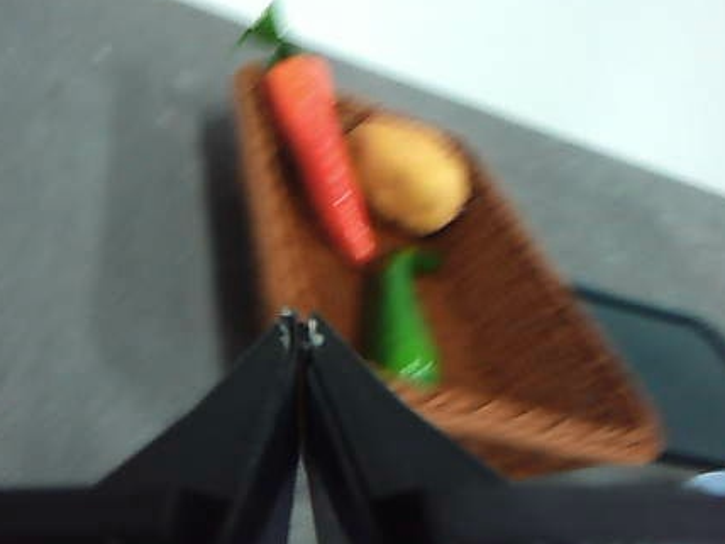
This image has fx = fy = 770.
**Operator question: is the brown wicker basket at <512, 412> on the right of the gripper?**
yes

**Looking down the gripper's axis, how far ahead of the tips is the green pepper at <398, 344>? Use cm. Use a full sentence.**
Measured along the approach axis, the fingertips are short of the green pepper at <398, 344> by 19.6 centimeters.

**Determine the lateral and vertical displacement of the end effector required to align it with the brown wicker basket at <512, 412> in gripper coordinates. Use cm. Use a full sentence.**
The alignment correction needed for the brown wicker basket at <512, 412> in the tool frame is 8.8 centimeters right and 12.9 centimeters down.

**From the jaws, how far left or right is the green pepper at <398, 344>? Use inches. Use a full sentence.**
Measured sideways from the fingers, the position of the green pepper at <398, 344> is 1.8 inches right.

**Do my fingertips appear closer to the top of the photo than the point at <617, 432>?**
Yes.

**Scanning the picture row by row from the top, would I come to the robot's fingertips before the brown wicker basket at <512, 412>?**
Yes.

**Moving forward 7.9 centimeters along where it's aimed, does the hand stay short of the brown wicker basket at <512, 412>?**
yes

